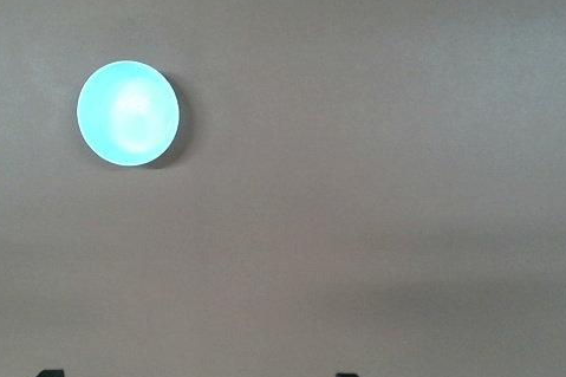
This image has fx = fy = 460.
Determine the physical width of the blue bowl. about 12.2 centimetres
